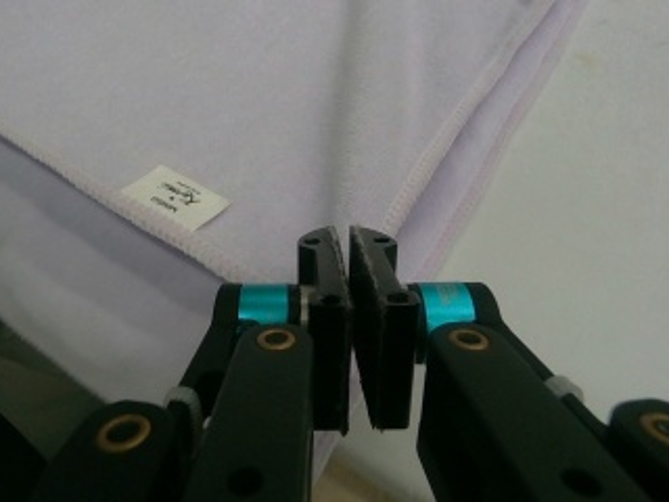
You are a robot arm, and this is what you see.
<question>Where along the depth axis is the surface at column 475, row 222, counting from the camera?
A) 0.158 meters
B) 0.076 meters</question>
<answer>A</answer>
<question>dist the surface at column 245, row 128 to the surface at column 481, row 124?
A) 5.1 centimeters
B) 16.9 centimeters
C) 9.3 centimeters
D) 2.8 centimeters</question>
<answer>C</answer>
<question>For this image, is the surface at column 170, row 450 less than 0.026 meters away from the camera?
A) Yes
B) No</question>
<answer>B</answer>
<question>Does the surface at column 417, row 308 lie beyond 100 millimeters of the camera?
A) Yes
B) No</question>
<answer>B</answer>
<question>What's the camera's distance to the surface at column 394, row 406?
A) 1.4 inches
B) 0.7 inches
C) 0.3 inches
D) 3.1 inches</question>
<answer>D</answer>
